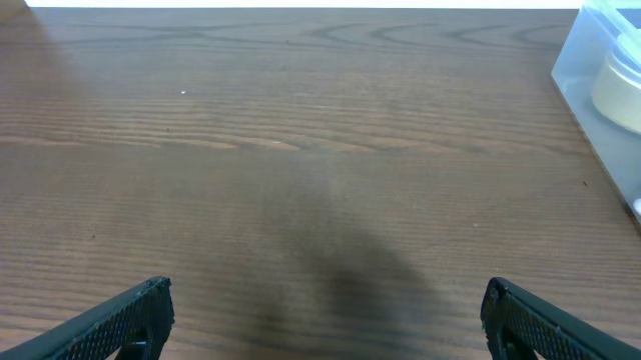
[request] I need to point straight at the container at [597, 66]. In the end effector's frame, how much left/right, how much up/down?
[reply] Right by 28.1 centimetres, up by 3.3 centimetres
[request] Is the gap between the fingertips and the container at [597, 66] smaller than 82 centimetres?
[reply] Yep
